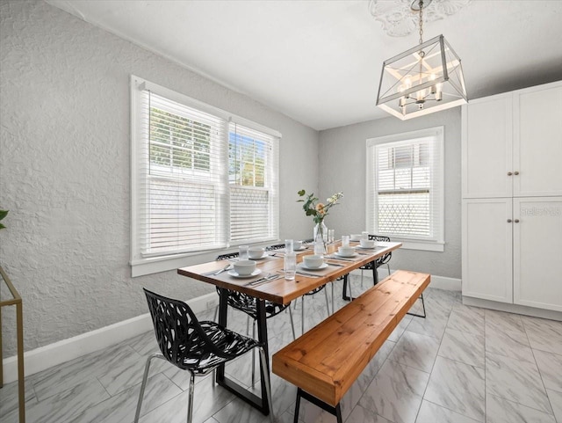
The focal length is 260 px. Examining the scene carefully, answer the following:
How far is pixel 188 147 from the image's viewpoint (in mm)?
2912

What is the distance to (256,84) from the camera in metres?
3.30

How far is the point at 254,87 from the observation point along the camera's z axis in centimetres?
337

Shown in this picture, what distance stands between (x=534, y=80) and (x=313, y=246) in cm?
330

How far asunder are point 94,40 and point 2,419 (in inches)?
107

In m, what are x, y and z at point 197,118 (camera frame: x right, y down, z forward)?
(-0.96, -1.06, 3.00)

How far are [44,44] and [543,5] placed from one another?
12.5ft

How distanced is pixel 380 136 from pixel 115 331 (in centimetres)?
446

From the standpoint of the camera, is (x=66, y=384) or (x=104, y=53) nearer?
(x=66, y=384)

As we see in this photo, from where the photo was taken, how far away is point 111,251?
2312mm

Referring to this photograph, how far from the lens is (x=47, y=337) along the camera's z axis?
198cm

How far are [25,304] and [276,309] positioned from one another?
181 cm

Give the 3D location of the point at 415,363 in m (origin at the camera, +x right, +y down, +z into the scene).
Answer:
(1.04, 1.17, 2.03)

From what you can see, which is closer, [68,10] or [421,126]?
[68,10]

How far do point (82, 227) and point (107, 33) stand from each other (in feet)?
5.54

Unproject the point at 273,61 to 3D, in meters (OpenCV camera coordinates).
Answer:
(-0.08, -1.59, 2.80)

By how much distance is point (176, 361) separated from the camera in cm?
125

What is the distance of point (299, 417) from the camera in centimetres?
151

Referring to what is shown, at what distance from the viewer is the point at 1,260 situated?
180 centimetres

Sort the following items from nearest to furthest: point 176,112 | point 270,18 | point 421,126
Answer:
1. point 270,18
2. point 176,112
3. point 421,126

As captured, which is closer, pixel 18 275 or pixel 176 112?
pixel 18 275

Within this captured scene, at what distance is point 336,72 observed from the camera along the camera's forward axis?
9.86 ft

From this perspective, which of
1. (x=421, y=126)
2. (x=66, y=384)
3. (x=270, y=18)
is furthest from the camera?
(x=421, y=126)
